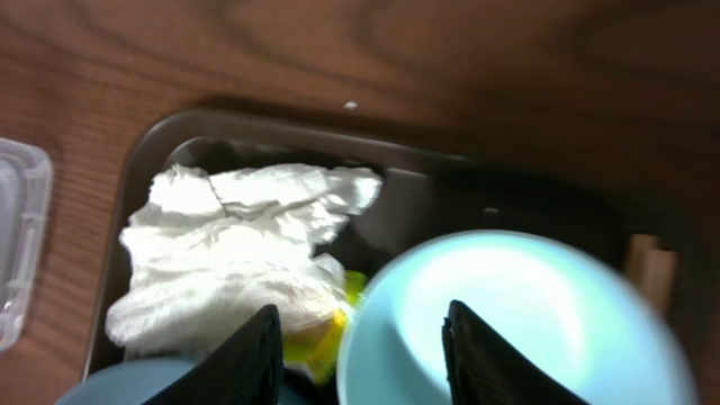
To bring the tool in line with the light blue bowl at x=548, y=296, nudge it right.
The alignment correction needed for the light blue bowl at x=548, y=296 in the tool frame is 7.7 cm to the right and 2.4 cm down.
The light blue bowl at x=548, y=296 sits 14.5 cm from the camera.
